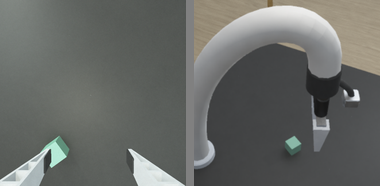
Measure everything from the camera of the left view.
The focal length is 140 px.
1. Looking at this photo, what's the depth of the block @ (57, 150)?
25 centimetres.
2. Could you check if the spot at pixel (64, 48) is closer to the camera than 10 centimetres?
No.
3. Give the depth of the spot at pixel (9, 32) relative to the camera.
28 centimetres.
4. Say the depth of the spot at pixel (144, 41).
28 centimetres.
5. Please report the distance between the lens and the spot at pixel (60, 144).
26 centimetres.
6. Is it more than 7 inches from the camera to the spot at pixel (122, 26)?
Yes.
